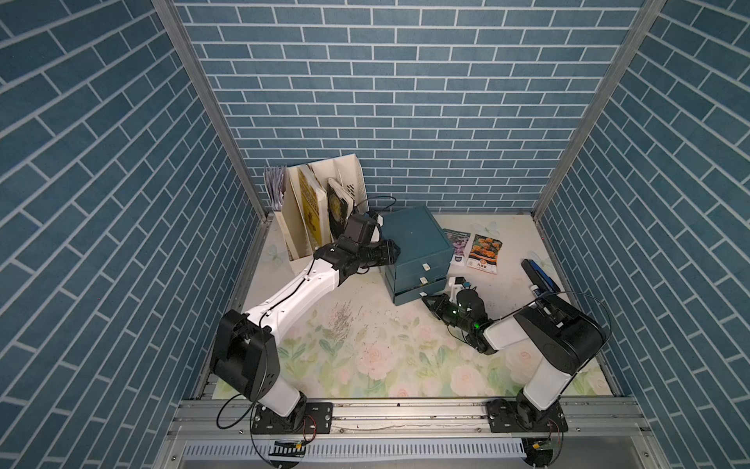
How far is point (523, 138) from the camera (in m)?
1.01
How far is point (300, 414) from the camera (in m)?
0.66
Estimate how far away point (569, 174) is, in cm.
107.3
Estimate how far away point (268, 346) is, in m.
0.42
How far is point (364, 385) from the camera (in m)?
0.81
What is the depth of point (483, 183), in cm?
115.5
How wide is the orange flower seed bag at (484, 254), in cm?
11.3
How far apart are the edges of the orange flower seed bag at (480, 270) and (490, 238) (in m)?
0.15
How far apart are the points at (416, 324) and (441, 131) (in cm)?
65.3
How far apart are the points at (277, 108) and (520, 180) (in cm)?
93.3
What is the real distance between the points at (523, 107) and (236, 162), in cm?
100.0
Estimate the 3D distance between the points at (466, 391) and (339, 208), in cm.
70.0
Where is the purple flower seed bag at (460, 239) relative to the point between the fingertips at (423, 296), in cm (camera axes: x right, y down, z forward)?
16.9, -18.7, 19.9
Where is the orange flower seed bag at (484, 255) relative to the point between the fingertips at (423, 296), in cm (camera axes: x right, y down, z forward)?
25.0, -12.7, 15.9
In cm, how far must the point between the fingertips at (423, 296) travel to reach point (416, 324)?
9.2
